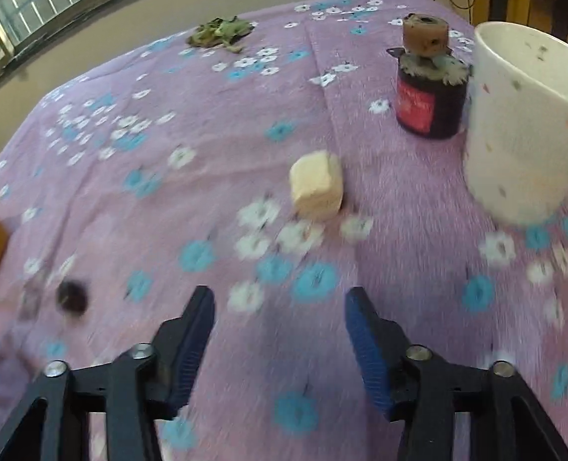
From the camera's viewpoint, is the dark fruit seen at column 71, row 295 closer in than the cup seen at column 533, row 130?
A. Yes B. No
B
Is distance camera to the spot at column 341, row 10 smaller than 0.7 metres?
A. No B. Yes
B
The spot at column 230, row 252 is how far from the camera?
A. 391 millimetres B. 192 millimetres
B
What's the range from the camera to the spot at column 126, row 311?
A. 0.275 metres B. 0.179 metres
B
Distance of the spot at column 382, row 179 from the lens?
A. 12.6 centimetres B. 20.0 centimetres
B
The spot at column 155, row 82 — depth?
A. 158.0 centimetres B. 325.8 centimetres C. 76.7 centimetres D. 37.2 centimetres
D
